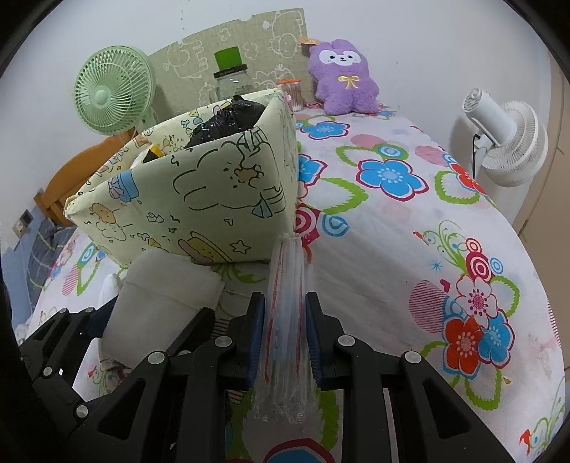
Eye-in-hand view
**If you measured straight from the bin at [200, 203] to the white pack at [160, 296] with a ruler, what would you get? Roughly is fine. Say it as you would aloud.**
Six centimetres

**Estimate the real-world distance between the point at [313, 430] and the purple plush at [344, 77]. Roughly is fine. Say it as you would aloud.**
Fifty-one centimetres

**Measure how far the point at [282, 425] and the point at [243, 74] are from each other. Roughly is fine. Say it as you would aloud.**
Fifty-one centimetres

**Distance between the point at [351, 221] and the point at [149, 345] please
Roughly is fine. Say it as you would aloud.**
Seventeen centimetres

